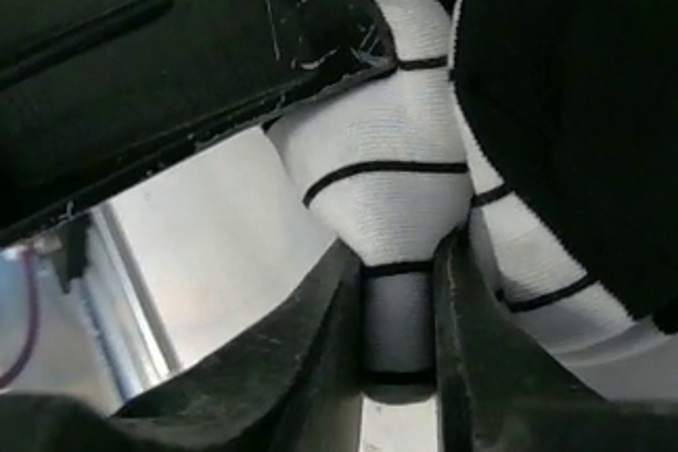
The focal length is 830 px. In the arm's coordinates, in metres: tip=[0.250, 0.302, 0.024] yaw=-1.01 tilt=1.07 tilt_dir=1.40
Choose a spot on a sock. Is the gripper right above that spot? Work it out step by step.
Sock: pixel (609, 49)
Spot straight below the gripper: (468, 236)
Gap right in the image ≈ 0.043 m
Gap up in the image ≈ 0.042 m
Image right, in the arm's axes = (cos(yaw), sin(yaw)) = (cos(-1.01), sin(-1.01)) = (0.532, -0.847)
Image up, in the arm's axes = (-sin(yaw), cos(yaw)) = (0.847, 0.532)
Move = gap right × image right + gap up × image up = 0.043 × (0.532, -0.847) + 0.042 × (0.847, 0.532) = (0.058, -0.014) m
New position = tip + move = (0.250, 0.302) + (0.058, -0.014) = (0.308, 0.288) m
Length of the move = √(0.058² + (-0.014)²) = 0.060 m
Lined up (within 0.02 m)? 0.060 ≥ 0.02, so no
